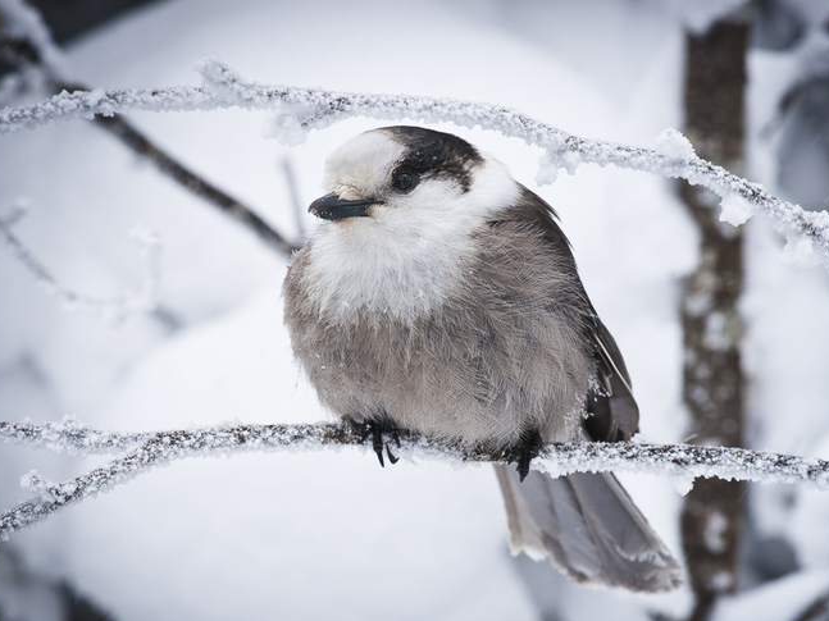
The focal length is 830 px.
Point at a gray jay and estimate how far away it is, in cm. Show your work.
Location: (472, 338)
Opposite edges: (337, 150), (648, 588)
Size in the image = sqrt((648 - 337)**2 + (588 - 150)**2) = 537 px
Physical size ~ 24.0 cm
Distance = focal length * physical size / size in the image = 830 * 24.0 / 537 = 37.1 cm
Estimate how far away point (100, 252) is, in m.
0.469
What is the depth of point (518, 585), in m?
0.501
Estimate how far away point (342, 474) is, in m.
0.477
